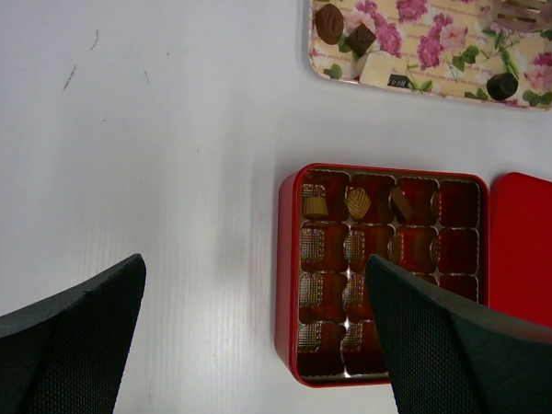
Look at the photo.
If the camera were rotated 180 degrees about its viewing axis, would the red lid appear to the left of the gripper?
a: yes b: no
a
Suppose the robot wants the red lid to leave its view as fast as possible. Should it rotate the camera right or left?
a: left b: right
a
Suppose two grippers wait at opposite side edges of the image. Which one, right or left, has the shorter reach to the flowered tray at column 441, row 48?
a: left b: right
b
If the image were mirrored left to right before planning, on which side, right or left, would the flowered tray at column 441, row 48 appear?
a: left b: right
a
